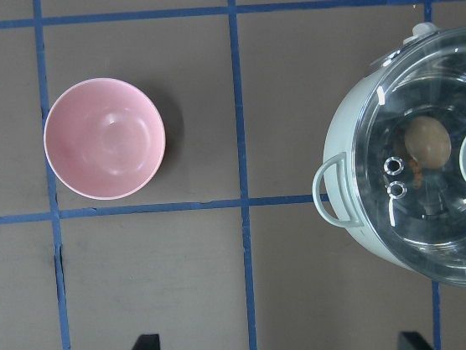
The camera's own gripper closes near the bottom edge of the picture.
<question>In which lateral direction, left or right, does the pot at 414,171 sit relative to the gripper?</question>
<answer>right</answer>
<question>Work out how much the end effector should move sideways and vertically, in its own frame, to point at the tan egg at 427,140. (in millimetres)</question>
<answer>181 millimetres to the right; 97 millimetres up</answer>
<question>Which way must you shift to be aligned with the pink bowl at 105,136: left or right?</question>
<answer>left</answer>
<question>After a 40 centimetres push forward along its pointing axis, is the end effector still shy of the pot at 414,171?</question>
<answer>no</answer>
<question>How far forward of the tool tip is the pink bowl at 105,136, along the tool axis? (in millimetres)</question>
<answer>331 millimetres</answer>
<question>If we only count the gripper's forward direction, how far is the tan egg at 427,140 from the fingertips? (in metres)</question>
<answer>0.264 metres</answer>
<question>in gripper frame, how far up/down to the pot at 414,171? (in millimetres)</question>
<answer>63 millimetres up</answer>
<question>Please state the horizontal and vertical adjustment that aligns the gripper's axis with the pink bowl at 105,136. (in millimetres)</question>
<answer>187 millimetres to the left; 105 millimetres up</answer>
